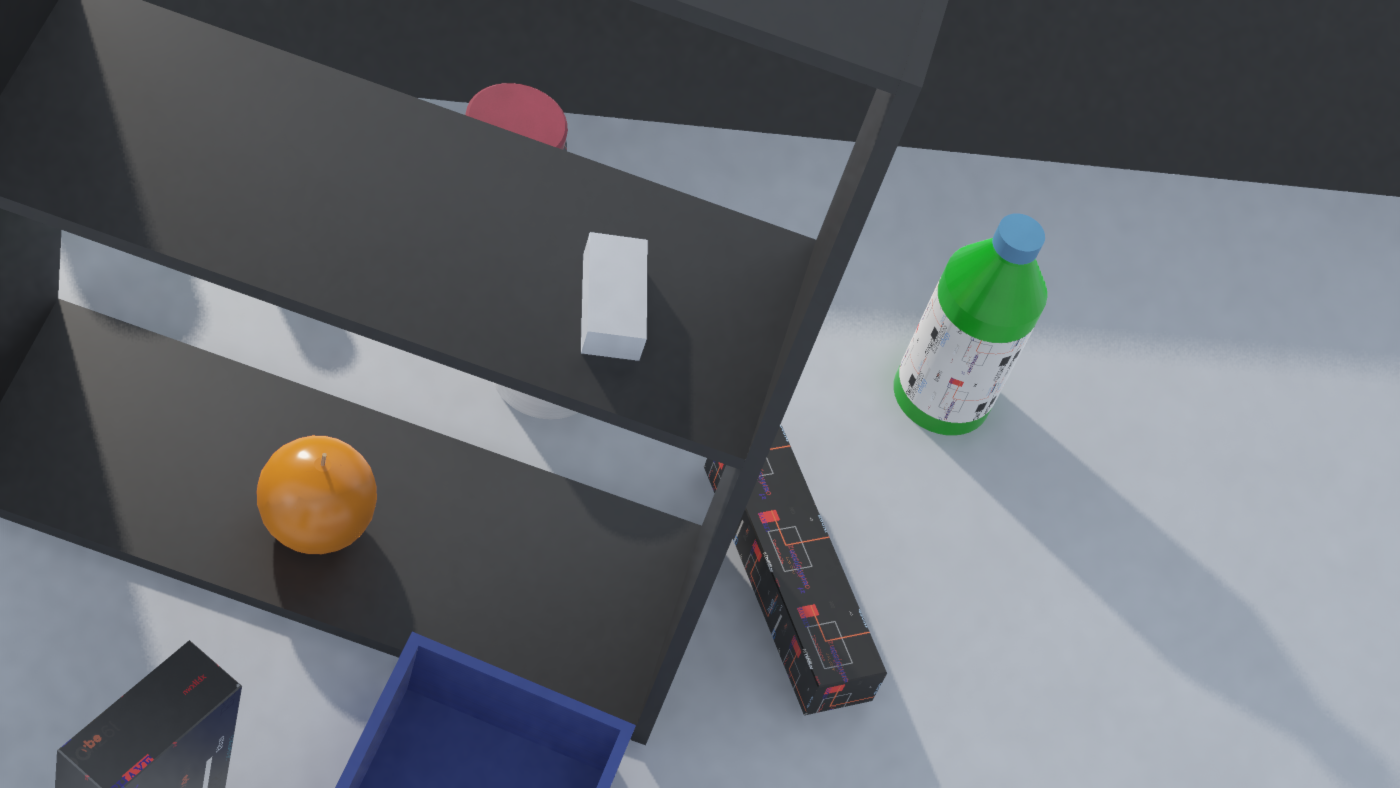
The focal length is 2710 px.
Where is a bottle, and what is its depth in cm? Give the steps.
Position in the image: (973, 329)
Opposite edges: (930, 299), (1023, 346)
Size in the image = √((1023 − 930)² + (346 − 299)²) = 104 px
Physical size ≈ 6.6 cm
Depth = focal length × physical size ÷ size in the image = 2710 × 6.6 ÷ 104 = 172.0 cm
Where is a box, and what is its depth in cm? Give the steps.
Position in the image: (803, 588)
Opposite edges: (755, 593), (838, 558)
Size in the image = √((838 − 755)² + (593 − 558)²) = 90 px
Physical size ≈ 5.5 cm
Depth = focal length × physical size ÷ size in the image = 2710 × 5.5 ÷ 90 = 165.6 cm
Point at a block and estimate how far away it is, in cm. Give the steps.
Position in the image: (614, 296)
Opposite edges: (582, 295), (646, 297)
Size in the image = √((646 − 582)² + (297 − 295)²) = 64 px
Physical size ≈ 3.3 cm
Depth = focal length × physical size ÷ size in the image = 2710 × 3.3 ÷ 64 = 139.7 cm
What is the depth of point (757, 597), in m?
1.679
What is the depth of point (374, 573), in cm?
162.0
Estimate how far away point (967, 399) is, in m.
1.757
